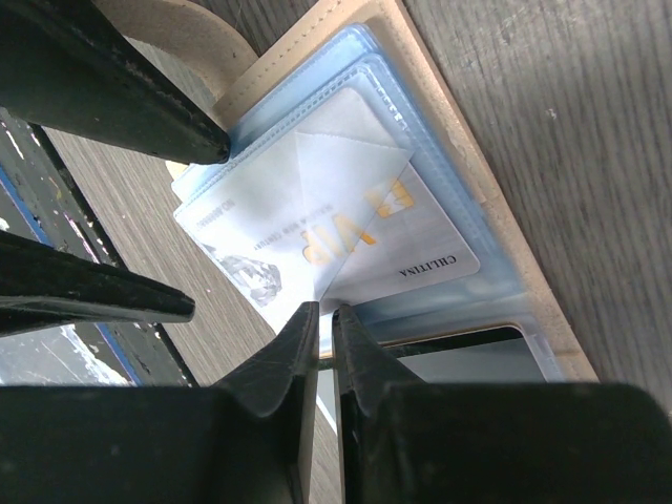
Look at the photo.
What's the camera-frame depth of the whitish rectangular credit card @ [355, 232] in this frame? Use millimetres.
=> 125 mm
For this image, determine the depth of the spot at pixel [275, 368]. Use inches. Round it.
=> 4 in
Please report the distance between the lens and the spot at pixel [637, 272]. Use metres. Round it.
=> 0.10 m
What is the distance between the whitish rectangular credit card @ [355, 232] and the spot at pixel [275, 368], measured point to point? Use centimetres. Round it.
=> 5 cm
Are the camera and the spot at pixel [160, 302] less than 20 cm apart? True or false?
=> true
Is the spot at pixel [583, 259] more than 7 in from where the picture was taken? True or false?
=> false
